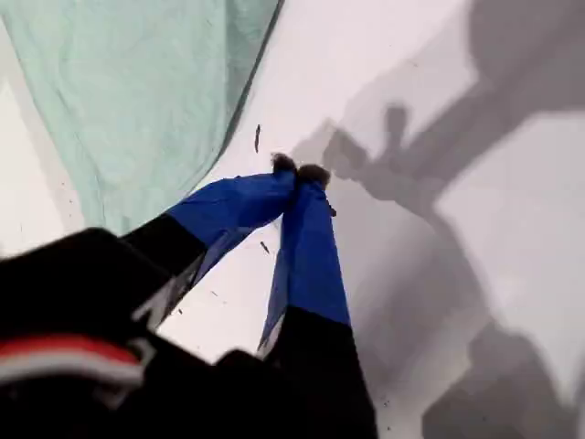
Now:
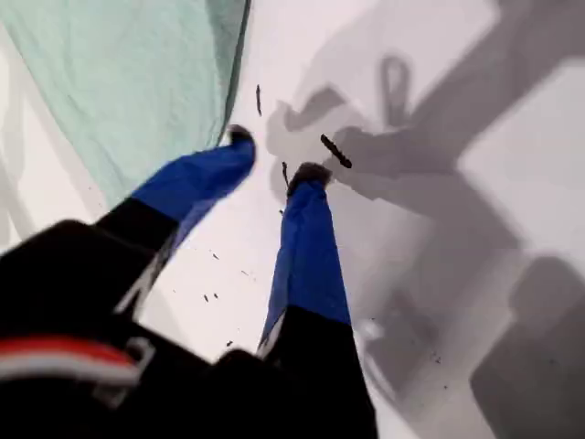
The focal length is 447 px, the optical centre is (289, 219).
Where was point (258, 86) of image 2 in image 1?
[259, 126]
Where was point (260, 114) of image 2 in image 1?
[256, 151]
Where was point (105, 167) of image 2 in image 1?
[85, 168]
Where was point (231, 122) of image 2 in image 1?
[227, 152]
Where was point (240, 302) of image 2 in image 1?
[206, 321]
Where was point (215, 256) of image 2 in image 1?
hidden
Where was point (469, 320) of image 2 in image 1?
[422, 369]
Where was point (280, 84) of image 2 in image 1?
[280, 129]
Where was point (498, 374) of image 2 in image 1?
[441, 420]
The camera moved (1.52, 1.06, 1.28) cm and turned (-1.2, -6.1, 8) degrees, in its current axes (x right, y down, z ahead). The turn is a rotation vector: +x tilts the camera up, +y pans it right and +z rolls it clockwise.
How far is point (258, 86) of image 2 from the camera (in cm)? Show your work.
Match in image 1: (259, 126)
Lens distortion: small
Without the rotation = (259, 126) rotated by (1.2, 6.1, -8) degrees = (293, 118)
Parallax in x = 293 - 258 = 35 px
Pixels from centre = 293 - 289 = 4 px
Depth = (focal length * move right - pixels from centre * move ahead) / parallax = (447 * 1.52 - 4 * 1.28) / 35 = (679.44 - 5.12) / 35 = 674.32 / 35 = 19.3 cm
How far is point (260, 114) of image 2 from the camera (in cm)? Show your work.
Match in image 1: (256, 151)
Lens distortion: small
Without the rotation = (256, 151) rotated by (1.2, 6.1, -8) degrees = (294, 144)
Parallax in x = 294 - 260 = 34 px
Pixels from centre = 294 - 289 = 5 px
Depth = (focal length * move right - pixels from centre * move ahead) / parallax = (447 * 1.52 - 5 * 1.28) / 34 = (679.44 - 6.4) / 34 = 673.04 / 34 = 19.8 cm
